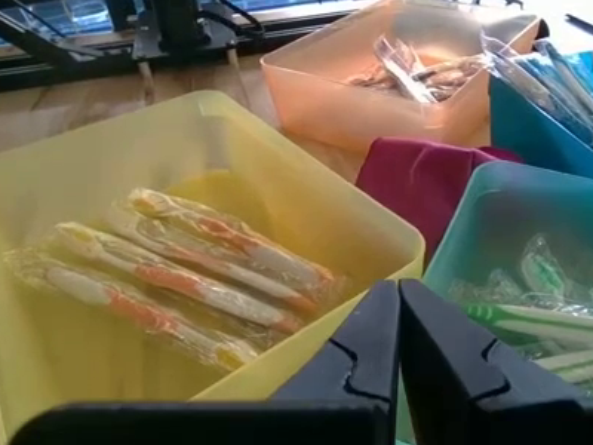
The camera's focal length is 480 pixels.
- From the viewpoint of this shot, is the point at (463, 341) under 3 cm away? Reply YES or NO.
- NO
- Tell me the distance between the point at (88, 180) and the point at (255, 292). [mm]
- About 172 mm
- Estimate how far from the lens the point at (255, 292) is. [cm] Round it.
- About 30 cm
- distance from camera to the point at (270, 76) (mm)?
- About 423 mm
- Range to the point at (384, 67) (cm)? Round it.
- About 49 cm
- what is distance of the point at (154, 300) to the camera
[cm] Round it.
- About 31 cm
